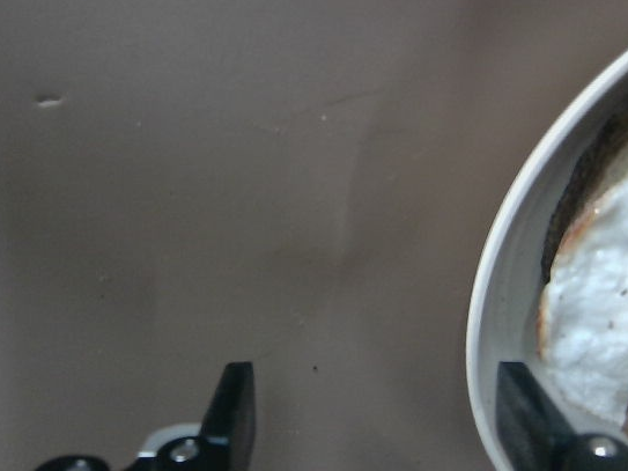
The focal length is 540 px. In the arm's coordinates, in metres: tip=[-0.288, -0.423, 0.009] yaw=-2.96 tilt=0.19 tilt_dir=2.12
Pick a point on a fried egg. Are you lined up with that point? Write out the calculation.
Fried egg: pixel (603, 294)
Spot straight below the gripper: (363, 348)
Offset right in the image ≈ 0.064 m
Offset up in the image ≈ 0.031 m
Image right, in the arm's axes = (cos(yaw), sin(yaw)) = (cos(-2.96), sin(-2.96)) = (-0.984, -0.181)
Image up, in the arm's axes = (-sin(yaw), cos(yaw)) = (0.181, -0.984)
Move = offset right × image right + offset up × image up = 0.064 × (-0.984, -0.181) + 0.031 × (0.181, -0.984) = (-0.057, -0.042) m
Target = tip + move = (-0.288, -0.423) + (-0.057, -0.042) = (-0.345, -0.465) m
Length of the move = √((-0.057)² + (-0.042)²) = 0.071 m
Lined up (within 0.02 m)? 0.071 ≥ 0.02, so no
